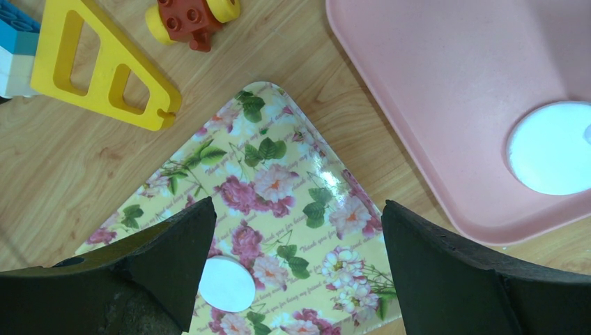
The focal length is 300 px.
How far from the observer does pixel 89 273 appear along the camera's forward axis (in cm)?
6.1

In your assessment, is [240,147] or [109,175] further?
[109,175]

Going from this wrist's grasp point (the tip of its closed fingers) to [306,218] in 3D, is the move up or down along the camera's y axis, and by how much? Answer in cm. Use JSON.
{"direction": "down", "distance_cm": 2.1}

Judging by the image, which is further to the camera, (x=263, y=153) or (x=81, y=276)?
(x=263, y=153)

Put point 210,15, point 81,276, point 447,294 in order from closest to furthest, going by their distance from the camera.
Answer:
point 81,276 < point 447,294 < point 210,15

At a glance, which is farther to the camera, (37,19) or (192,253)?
(37,19)

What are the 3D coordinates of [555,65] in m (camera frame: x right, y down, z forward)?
(0.155, -0.063, 0.181)

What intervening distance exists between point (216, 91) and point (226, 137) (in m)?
0.037

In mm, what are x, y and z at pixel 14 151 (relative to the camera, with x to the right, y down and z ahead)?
(-291, -19, 303)

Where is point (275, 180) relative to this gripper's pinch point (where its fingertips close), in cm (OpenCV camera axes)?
(-1.9, -0.9, 9.3)

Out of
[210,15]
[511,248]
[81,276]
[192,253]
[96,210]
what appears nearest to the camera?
[81,276]

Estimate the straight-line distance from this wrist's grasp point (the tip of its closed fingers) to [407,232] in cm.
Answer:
5.5

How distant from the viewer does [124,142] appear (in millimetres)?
270

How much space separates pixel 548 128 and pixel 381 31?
0.122 m

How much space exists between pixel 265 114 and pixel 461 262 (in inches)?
7.09

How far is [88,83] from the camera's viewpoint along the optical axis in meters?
0.260

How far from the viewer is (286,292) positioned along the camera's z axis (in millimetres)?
270

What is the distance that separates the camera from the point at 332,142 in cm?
22.7

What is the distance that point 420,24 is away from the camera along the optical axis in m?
0.192

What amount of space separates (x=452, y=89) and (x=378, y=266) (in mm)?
144

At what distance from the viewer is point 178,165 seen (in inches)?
9.99

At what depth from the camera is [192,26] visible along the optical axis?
198 mm

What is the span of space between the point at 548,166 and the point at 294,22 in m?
0.195

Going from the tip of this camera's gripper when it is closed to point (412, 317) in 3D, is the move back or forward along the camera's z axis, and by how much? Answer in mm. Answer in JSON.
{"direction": "back", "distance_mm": 40}

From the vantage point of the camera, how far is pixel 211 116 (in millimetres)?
244

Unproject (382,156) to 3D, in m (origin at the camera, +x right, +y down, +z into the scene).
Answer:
(0.060, -0.010, 0.222)

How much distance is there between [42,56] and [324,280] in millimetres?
298
